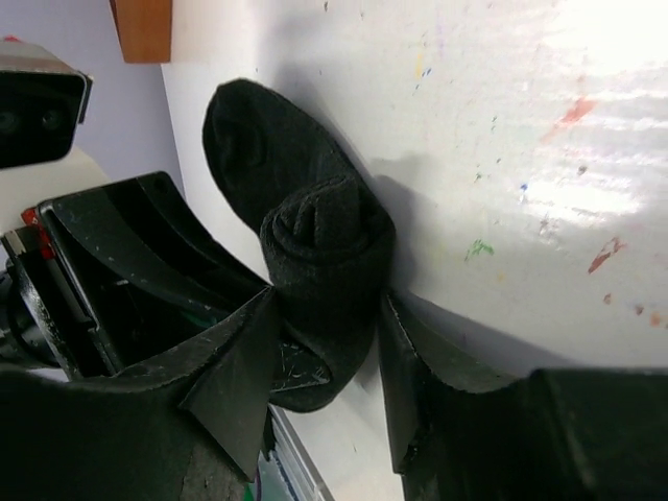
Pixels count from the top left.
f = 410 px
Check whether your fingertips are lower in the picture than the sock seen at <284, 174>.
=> Yes
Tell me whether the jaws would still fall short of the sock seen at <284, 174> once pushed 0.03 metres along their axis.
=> Yes
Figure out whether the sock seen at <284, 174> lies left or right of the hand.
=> Left
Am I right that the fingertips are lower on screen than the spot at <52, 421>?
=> No
